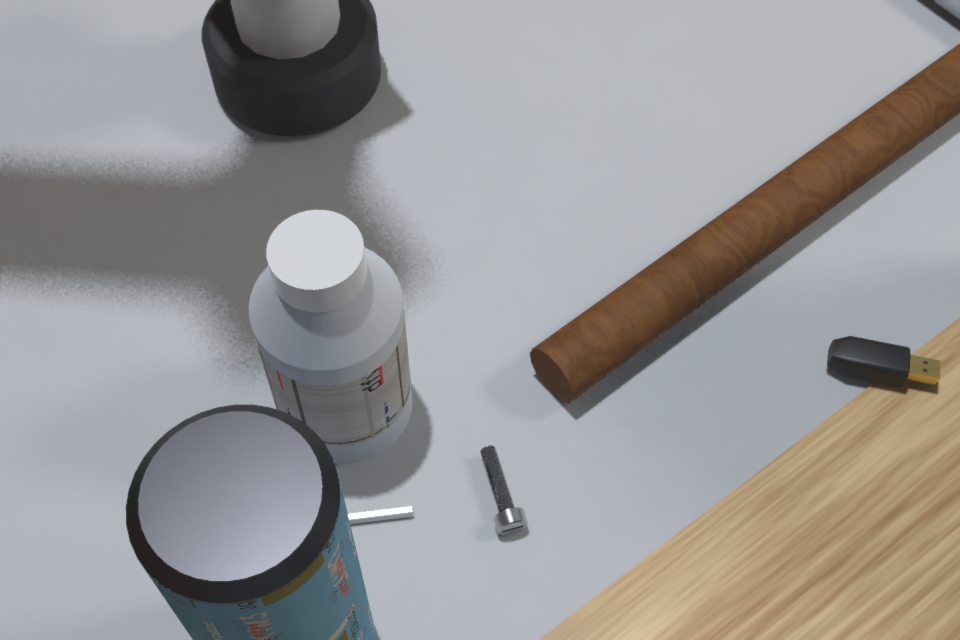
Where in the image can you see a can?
[248, 529]

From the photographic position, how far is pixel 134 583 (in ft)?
1.38

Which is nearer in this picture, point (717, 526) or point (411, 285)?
point (717, 526)

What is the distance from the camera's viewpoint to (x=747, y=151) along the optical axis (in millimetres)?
523

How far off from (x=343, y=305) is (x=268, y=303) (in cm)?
2.6

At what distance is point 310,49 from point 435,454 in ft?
0.59

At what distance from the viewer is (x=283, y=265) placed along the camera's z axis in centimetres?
36.7

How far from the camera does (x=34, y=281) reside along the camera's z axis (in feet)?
1.60

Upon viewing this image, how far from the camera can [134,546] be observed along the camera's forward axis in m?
0.29

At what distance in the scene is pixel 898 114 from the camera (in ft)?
1.65

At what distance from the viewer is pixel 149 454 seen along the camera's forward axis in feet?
0.99

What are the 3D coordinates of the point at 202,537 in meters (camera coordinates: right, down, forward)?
(-0.067, 0.052, 0.289)

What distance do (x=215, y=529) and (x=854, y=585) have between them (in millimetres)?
238

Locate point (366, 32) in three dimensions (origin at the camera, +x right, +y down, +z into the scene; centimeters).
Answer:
(-4.8, -12.3, 51.2)

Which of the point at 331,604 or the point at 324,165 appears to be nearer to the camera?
the point at 331,604

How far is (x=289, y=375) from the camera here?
15.45 inches

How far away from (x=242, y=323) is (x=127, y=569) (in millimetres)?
106

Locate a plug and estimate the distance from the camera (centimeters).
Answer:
(880, 362), 45.3 centimeters

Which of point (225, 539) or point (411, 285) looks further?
point (411, 285)
